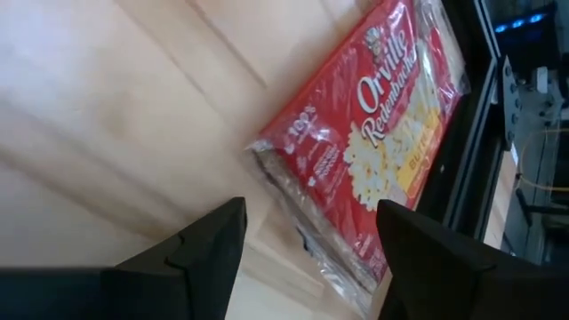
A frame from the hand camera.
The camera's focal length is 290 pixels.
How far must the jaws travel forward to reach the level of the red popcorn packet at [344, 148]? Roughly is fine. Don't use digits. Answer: three centimetres
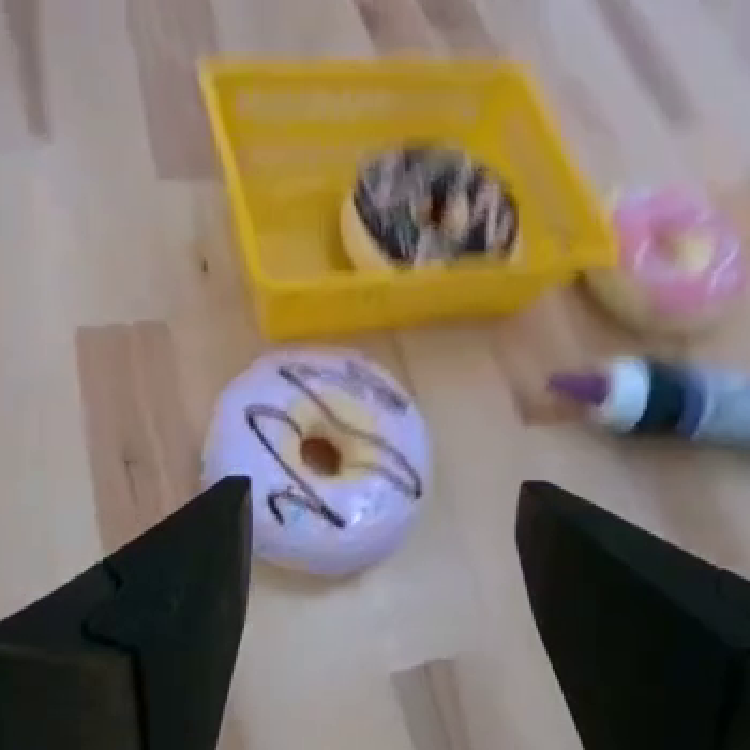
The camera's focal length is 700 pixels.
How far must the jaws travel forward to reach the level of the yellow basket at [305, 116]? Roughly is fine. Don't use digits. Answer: twenty-four centimetres
